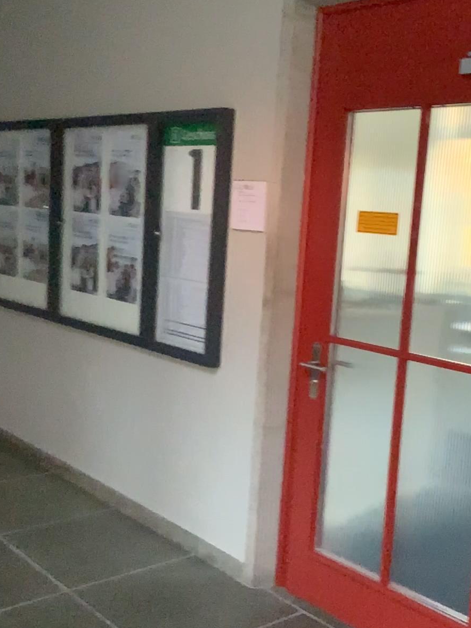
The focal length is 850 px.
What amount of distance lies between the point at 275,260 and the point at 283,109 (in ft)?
1.96

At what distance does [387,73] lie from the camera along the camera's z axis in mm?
3073

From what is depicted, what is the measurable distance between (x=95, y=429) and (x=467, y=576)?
7.53 ft

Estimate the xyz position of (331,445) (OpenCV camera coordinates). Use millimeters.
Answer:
(401, 548, 3550)

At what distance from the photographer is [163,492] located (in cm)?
414

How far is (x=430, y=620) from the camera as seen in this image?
296 centimetres

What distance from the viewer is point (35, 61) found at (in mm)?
4952

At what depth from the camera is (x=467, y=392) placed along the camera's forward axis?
10.4 ft

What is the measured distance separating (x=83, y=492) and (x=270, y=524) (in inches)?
54.9

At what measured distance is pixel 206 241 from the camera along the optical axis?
373cm

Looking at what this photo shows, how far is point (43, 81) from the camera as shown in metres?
4.88

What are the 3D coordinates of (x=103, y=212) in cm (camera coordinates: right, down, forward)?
(-68, -52, 441)

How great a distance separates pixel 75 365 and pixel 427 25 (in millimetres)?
2657

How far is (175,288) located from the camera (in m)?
3.97

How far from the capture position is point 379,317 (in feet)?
13.4

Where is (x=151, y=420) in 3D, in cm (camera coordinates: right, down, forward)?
(-41, 52, 418)
